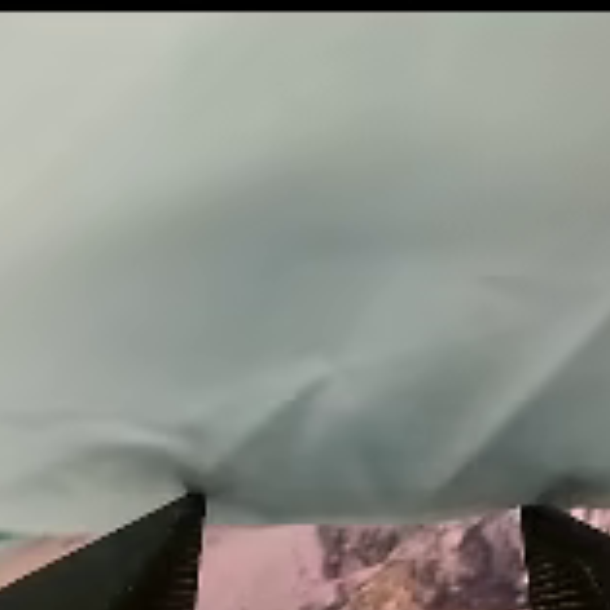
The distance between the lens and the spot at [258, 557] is 34.7 cm.
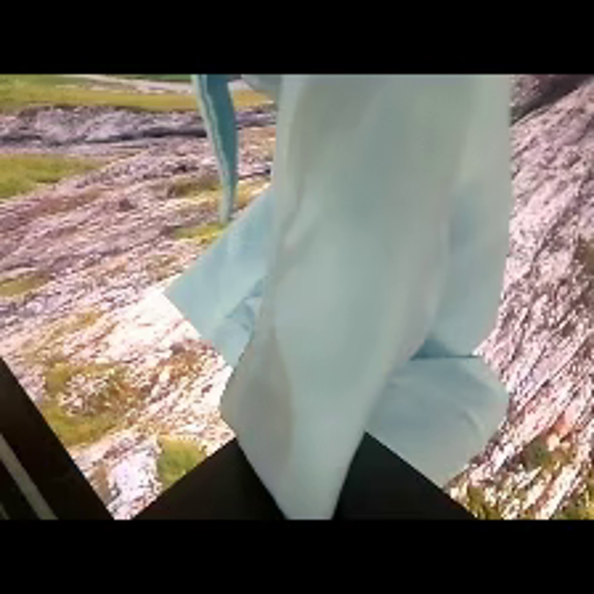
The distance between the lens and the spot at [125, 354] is 58.8 cm.
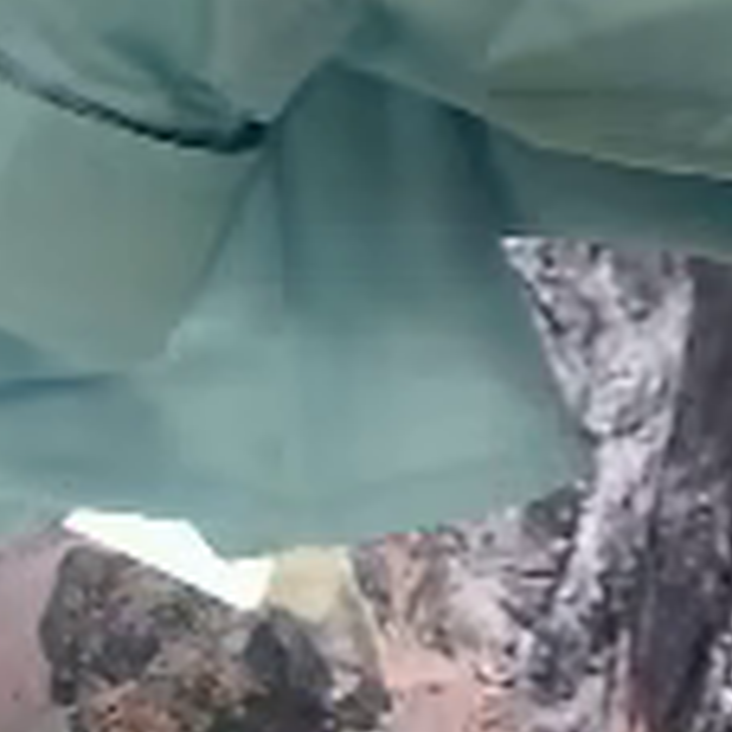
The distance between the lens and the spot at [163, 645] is 35.0 cm.
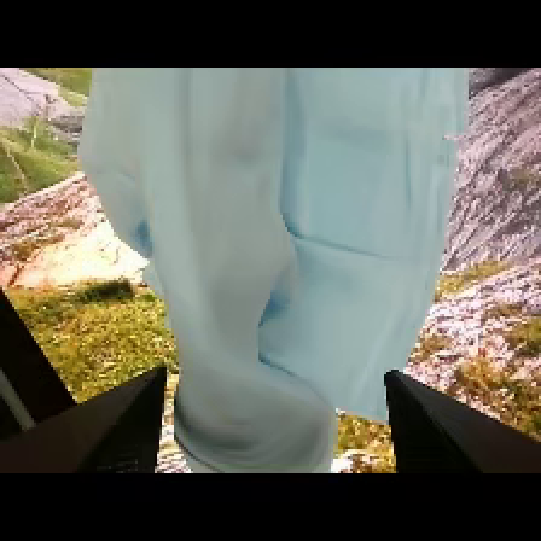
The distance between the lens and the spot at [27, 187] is 56.0 cm.
